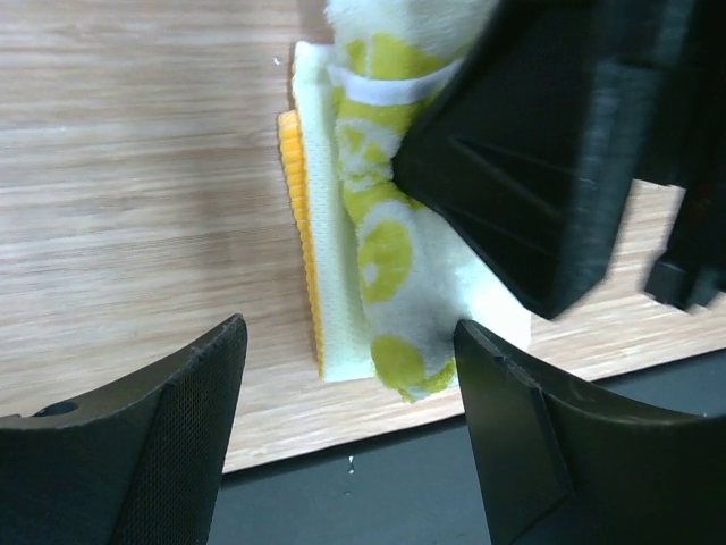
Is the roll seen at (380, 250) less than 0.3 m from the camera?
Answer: yes
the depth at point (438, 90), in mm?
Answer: It's about 124 mm away.
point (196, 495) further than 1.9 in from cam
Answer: yes
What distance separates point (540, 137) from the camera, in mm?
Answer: Around 94 mm.
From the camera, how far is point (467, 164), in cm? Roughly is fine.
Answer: Roughly 11 cm from the viewpoint.
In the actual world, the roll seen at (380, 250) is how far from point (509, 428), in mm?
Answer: Close to 68 mm.
